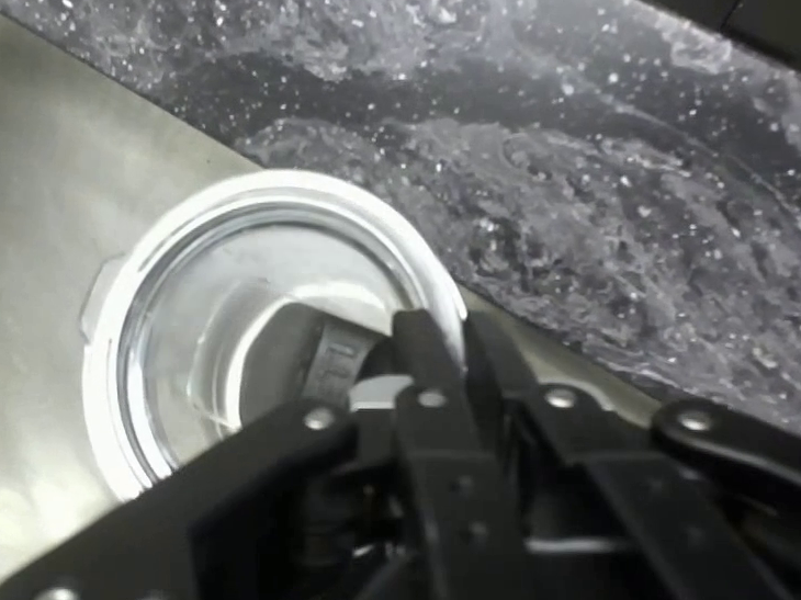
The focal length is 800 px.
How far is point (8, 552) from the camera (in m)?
0.449
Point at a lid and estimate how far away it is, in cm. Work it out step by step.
Location: (263, 284)
Edge pixels: (83, 377), (422, 240)
Apparent span = √((422 − 83)² + (377 − 240)²) = 366 px
Real span ≈ 8.6 cm
Distance from the camera = focal length × real span / apparent span = 800 × 8.6 / 366 = 18.8 cm
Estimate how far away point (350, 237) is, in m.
0.182
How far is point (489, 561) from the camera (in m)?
0.083
